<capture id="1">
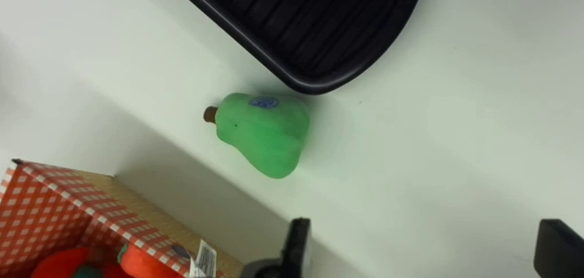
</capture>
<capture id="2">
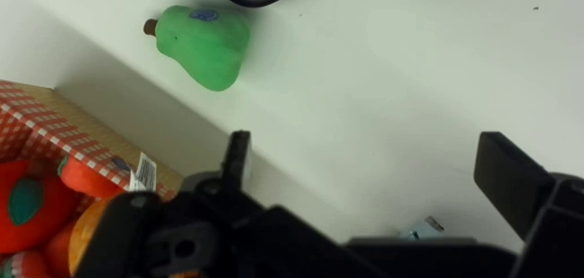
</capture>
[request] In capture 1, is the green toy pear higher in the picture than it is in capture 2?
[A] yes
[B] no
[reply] [B] no
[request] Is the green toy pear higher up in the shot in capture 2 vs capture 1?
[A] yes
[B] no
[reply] [A] yes
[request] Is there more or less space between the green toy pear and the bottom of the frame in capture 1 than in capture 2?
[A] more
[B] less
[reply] [B] less
